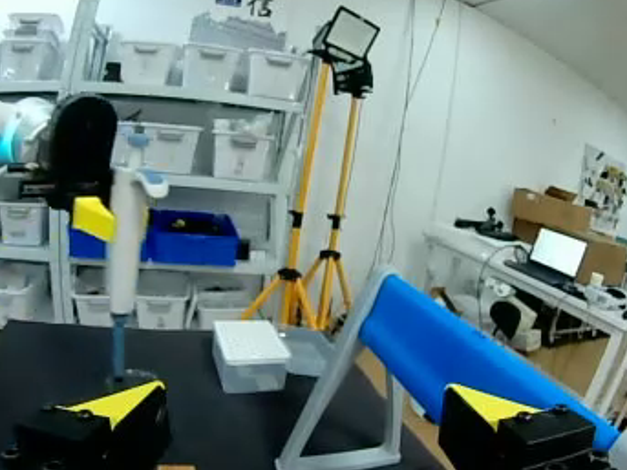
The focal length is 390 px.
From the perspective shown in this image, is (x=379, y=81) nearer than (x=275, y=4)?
No

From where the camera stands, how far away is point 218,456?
1.357 feet

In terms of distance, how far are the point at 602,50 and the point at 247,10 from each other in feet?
9.798

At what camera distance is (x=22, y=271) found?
1725mm

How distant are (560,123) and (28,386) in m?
4.183

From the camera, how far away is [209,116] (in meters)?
2.085

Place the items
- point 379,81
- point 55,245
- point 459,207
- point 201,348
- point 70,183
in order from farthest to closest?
point 459,207, point 379,81, point 55,245, point 201,348, point 70,183

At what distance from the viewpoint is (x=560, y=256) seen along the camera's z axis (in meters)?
1.789

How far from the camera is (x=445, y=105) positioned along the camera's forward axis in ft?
8.854

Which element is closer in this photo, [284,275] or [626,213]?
[284,275]

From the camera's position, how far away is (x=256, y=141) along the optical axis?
1.779 metres

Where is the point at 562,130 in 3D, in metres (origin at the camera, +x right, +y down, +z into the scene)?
(2.477, -1.070, 3.180)

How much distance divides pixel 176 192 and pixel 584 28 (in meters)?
3.337

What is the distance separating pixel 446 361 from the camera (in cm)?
25.3

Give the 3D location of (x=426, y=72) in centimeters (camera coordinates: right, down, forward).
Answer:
(83.6, -120.9, 259.4)

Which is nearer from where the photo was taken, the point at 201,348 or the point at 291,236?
the point at 201,348

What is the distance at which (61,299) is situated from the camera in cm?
167.6

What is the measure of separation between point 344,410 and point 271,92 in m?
1.604

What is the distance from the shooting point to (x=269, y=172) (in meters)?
2.227

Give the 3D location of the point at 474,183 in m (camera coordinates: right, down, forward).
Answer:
(1.307, -0.427, 2.937)

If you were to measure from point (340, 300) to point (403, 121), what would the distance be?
4.411 ft

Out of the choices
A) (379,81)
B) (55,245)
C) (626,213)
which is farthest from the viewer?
(626,213)

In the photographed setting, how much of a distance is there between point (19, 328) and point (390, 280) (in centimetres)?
68.9
